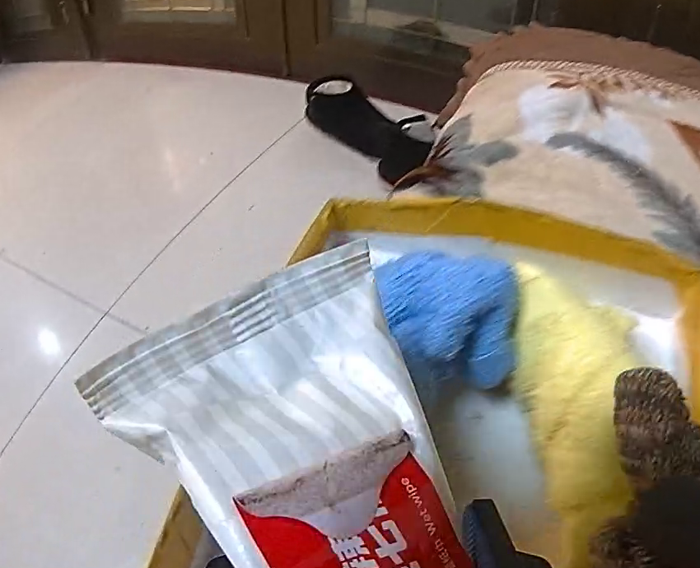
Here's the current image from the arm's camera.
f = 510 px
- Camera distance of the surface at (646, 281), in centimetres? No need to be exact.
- 21 cm
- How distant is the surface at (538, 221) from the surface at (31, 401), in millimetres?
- 775 mm
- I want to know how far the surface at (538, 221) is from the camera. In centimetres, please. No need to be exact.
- 22 cm
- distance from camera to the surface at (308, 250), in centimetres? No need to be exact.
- 23 cm
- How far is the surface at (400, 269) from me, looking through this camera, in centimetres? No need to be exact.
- 17 cm
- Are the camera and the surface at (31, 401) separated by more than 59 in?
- No
